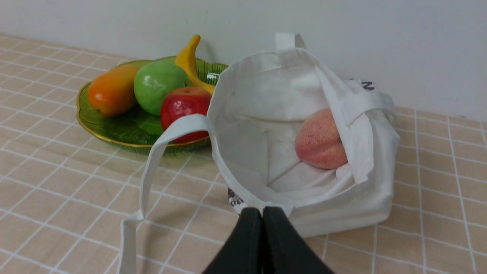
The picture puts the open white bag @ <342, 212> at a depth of 32.3 cm.
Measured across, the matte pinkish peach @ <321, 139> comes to 5.6 cm.
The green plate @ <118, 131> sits 49.3 cm from the camera.
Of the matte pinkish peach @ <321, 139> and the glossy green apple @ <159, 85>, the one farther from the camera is the glossy green apple.
